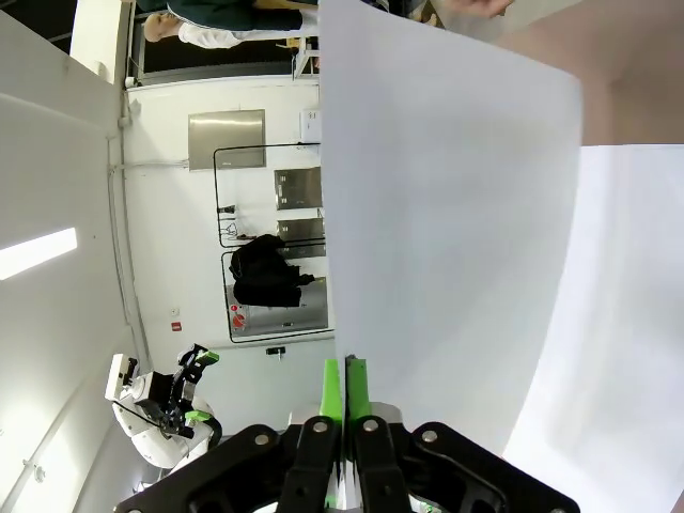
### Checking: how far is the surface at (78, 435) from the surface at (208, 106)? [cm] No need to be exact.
345 centimeters.

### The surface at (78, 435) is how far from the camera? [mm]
2228 millimeters.

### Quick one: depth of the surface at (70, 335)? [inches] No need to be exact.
95 inches.

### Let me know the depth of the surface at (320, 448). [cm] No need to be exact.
9 centimeters.

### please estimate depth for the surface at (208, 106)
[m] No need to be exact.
3.77 meters.

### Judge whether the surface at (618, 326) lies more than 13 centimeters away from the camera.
Yes.

